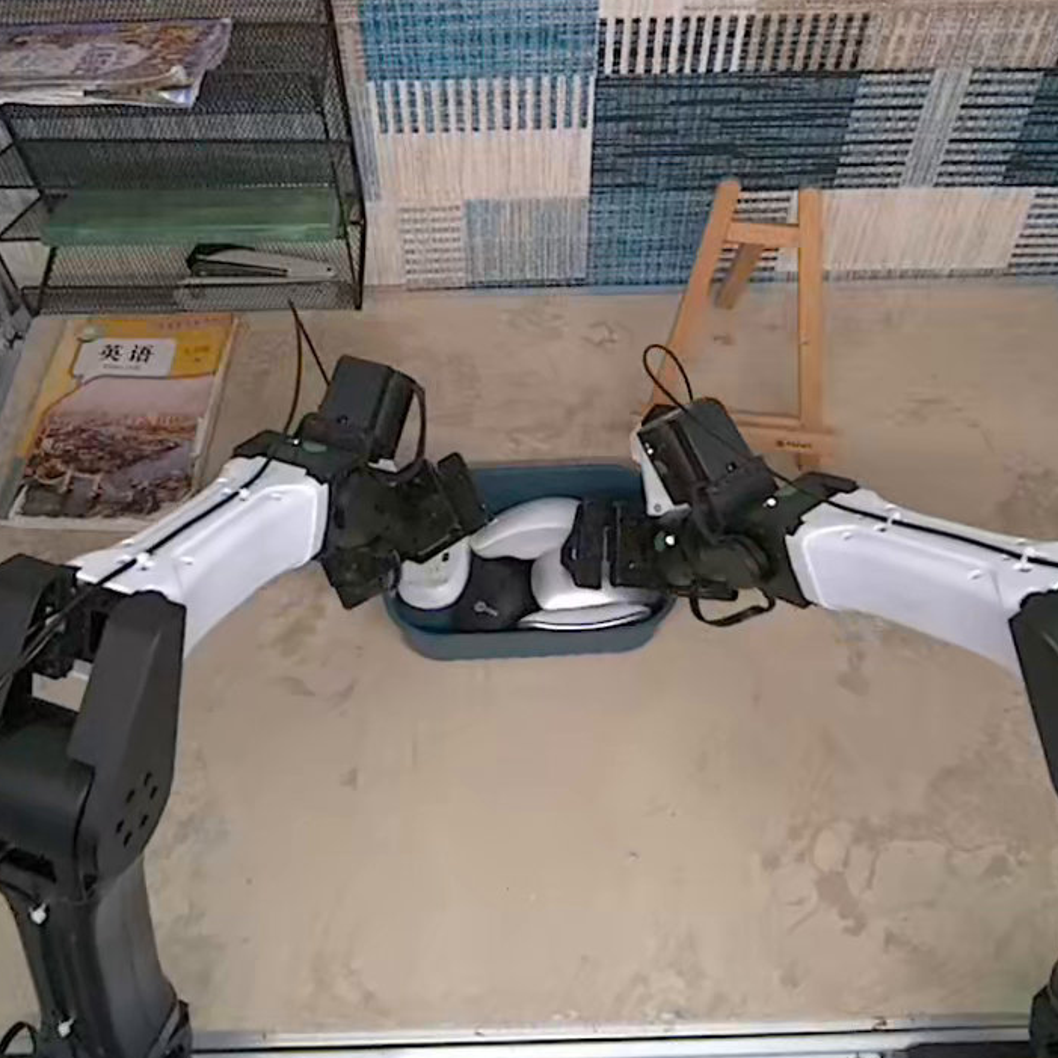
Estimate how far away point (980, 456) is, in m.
1.083
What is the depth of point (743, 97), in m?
1.087
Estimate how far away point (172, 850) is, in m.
0.868
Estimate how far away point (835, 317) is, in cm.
120.7
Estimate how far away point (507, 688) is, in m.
0.942
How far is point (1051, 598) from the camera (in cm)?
53.5
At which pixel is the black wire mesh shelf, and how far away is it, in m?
(210, 201), 1.132 m
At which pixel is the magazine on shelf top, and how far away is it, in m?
(30, 64), 0.884 m
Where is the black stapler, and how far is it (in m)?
(212, 258), 1.105 m
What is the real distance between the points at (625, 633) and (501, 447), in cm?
24.7
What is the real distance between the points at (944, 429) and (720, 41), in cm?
42.8
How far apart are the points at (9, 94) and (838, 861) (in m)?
0.824
